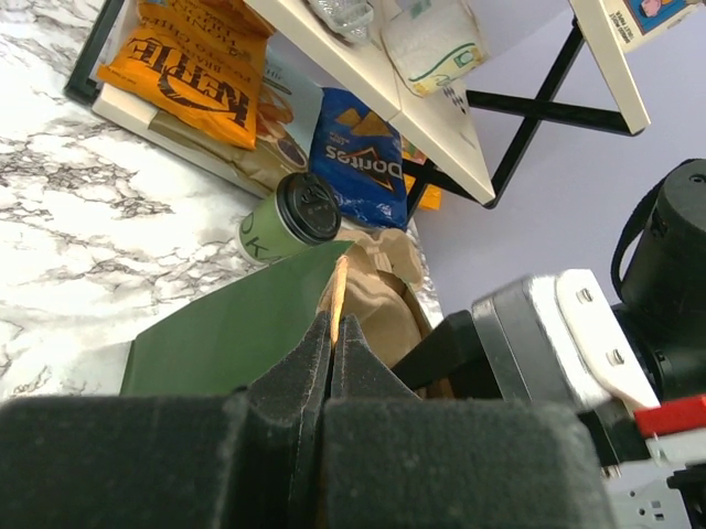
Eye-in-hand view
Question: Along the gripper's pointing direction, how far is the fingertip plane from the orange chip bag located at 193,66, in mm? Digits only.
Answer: 402

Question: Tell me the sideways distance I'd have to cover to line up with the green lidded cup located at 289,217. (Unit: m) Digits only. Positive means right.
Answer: -0.064

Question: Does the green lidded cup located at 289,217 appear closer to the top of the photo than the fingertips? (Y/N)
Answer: Y.

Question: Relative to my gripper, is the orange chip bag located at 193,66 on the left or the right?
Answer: left

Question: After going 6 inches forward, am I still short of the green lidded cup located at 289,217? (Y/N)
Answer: Y.

